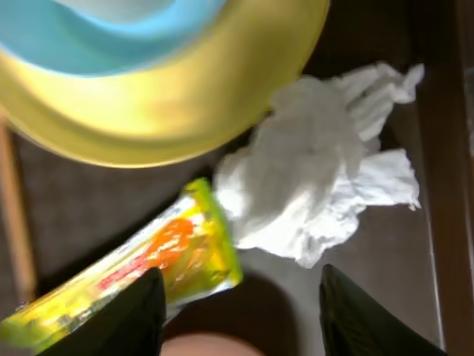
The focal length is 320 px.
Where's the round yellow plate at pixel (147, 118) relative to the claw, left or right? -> Left
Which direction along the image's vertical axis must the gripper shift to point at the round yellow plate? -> Up
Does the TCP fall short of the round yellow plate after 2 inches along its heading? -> Yes
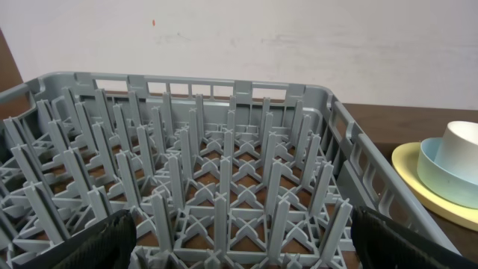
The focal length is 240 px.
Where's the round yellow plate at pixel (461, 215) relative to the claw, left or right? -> Right
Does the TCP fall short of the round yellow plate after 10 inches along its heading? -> No
